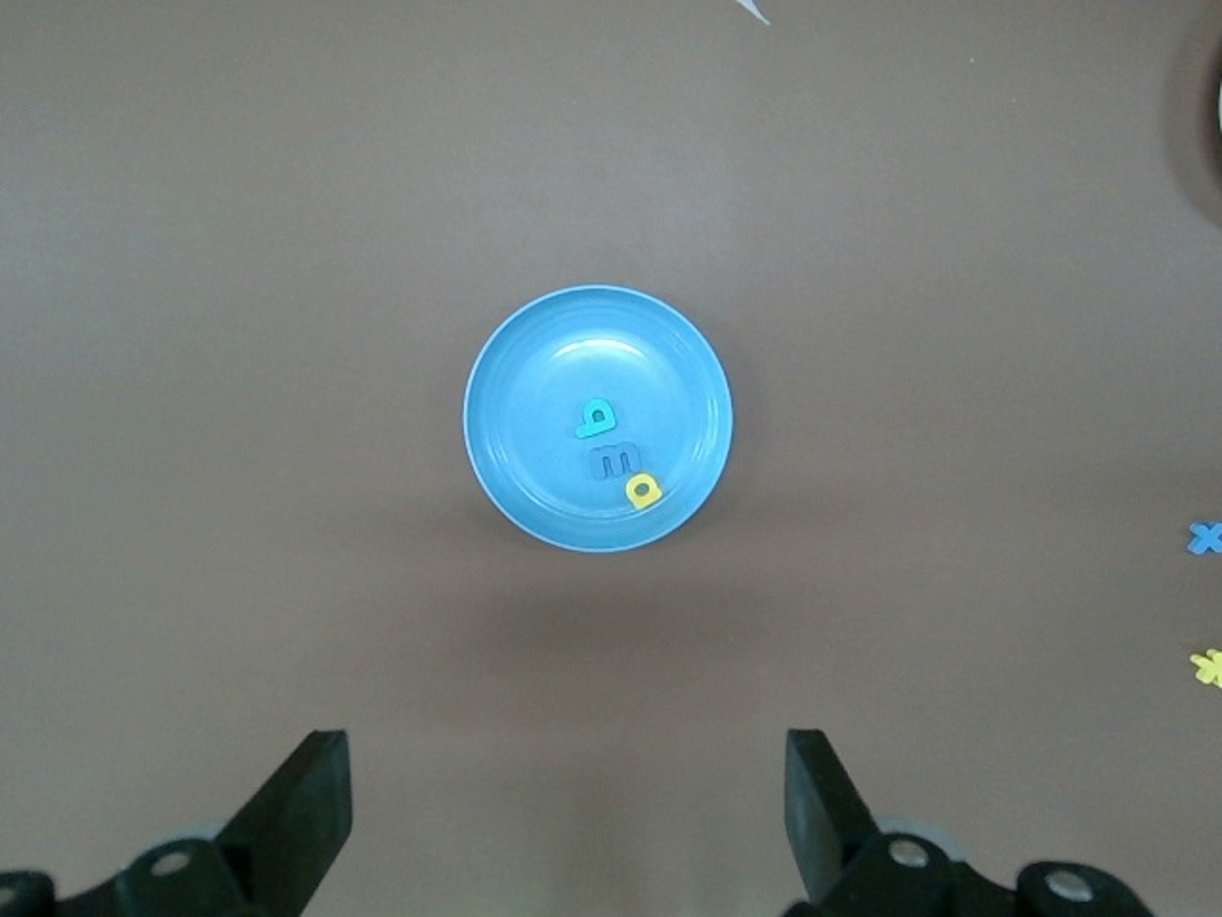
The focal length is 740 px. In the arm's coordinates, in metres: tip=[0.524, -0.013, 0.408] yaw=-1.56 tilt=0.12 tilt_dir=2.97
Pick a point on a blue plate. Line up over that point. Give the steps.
Blue plate: pixel (596, 409)
Going straight down, the gripper lands at: (614, 440)
Gap right in the image: about -0.013 m
Gap up in the image: about 0.023 m
Image right, in the arm's axes = (cos(yaw), sin(yaw)) = (cos(-1.56), sin(-1.56)) = (0.011, -1.000)
Image up, in the arm's axes = (-sin(yaw), cos(yaw)) = (1.000, 0.011)
Move = gap right * image right + gap up * image up = -0.013 * (0.011, -1.000) + 0.023 * (1.000, 0.011) = (0.023, 0.013) m
Goal = tip + move = (0.524, -0.013) + (0.023, 0.013) = (0.547, 0.000) m
Distance to move = sqrt(0.023^2 + 0.013^2) = 0.026 m
Lined up already (within 0.02 m)? 0.026 >= 0.02, so no
